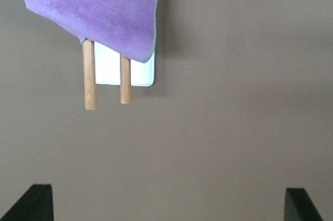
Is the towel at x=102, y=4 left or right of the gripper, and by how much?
9.7 cm left
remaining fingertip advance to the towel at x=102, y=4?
30.4 cm
